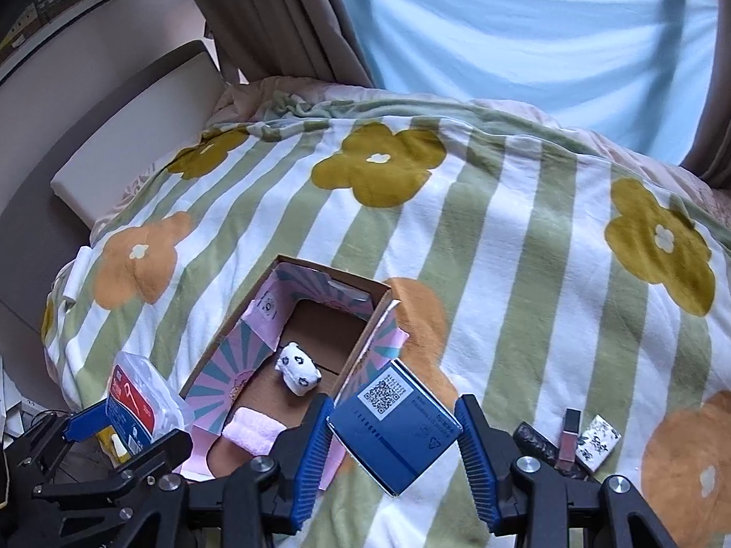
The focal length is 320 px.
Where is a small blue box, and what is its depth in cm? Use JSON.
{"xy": [392, 425], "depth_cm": 10.3}
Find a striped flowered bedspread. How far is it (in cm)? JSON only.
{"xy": [552, 282], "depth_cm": 41.4}
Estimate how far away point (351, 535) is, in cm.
30.1
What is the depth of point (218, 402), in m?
0.365
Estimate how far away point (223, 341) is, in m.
0.350
